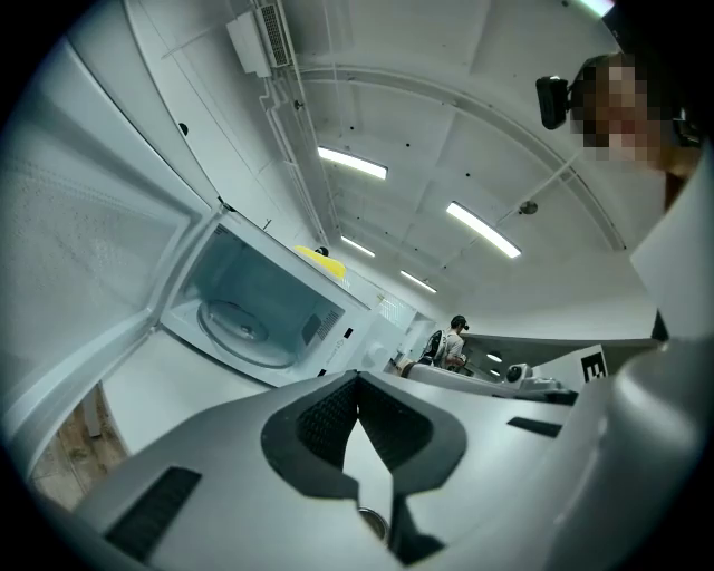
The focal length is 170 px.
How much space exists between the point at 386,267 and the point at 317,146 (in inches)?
154.02

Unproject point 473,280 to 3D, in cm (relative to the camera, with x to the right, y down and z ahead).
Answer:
(304.6, -13.1, 392.7)

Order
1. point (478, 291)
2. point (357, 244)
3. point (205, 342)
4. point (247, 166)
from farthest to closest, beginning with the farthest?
point (357, 244) > point (478, 291) > point (247, 166) > point (205, 342)

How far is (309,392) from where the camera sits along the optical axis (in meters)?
0.07

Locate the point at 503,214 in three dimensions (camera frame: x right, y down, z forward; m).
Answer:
(2.360, -1.150, 2.100)

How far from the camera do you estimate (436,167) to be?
2169mm

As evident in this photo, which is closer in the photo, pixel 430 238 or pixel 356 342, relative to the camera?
pixel 356 342

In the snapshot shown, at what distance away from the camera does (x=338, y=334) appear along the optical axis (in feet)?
1.04

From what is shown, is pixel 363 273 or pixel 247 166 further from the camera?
pixel 363 273

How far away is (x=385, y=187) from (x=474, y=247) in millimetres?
2205

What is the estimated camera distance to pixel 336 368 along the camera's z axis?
1.048 ft

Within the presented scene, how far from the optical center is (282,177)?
2.99 m

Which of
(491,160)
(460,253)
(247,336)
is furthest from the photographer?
(460,253)

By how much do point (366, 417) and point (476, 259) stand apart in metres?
4.17

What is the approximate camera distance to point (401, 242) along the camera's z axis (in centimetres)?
443.3

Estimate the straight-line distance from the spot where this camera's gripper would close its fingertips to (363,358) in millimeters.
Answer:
215

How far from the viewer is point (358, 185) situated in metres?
3.39

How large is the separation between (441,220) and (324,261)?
343.9 centimetres

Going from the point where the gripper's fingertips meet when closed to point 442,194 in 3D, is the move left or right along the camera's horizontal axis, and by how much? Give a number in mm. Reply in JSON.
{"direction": "right", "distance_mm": 1466}

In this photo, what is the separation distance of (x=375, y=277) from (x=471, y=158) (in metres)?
4.00

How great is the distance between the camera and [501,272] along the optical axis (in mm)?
3037

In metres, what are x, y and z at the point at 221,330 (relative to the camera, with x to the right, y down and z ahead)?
(-0.264, 0.088, 0.267)

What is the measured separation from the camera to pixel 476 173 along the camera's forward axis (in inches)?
73.38

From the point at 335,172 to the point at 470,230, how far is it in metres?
3.11

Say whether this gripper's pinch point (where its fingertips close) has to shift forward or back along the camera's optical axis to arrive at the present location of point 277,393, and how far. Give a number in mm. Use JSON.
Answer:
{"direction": "back", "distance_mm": 38}

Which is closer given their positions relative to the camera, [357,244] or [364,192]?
[364,192]

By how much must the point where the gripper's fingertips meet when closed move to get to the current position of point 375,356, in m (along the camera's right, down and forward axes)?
(0.027, 0.088, 0.208)
